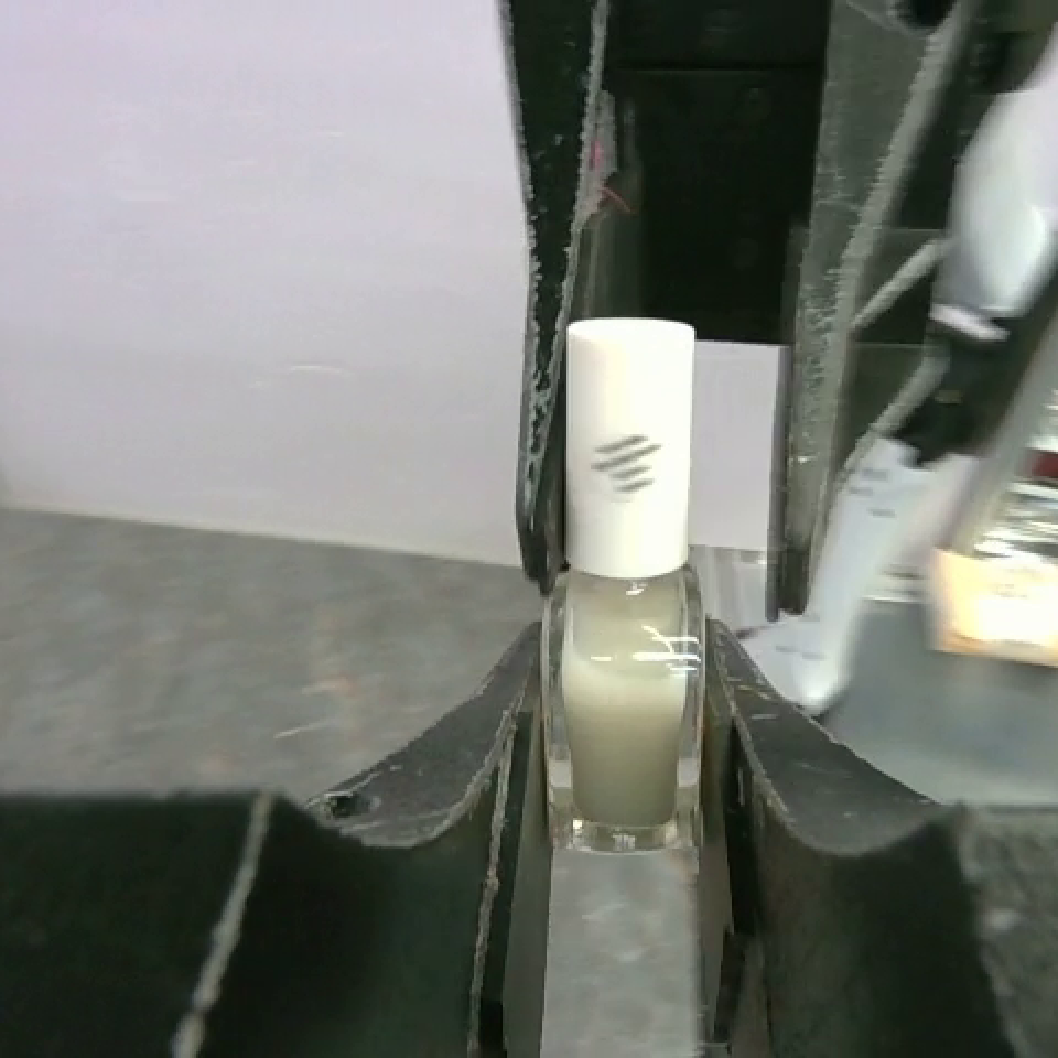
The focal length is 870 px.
**Question:** Would a 4 centimetres gap between the fingers be too small for the bottle? (yes/no)
**Answer:** no

**Question:** Estimate the width of the white cap @ [629, 364]: is it below 4 centimetres? (yes/no)
**Answer:** yes

**Question:** Which direction in the image, down or up, should the bottle be moved toward the white cap @ [629, 364]?
**Answer:** up

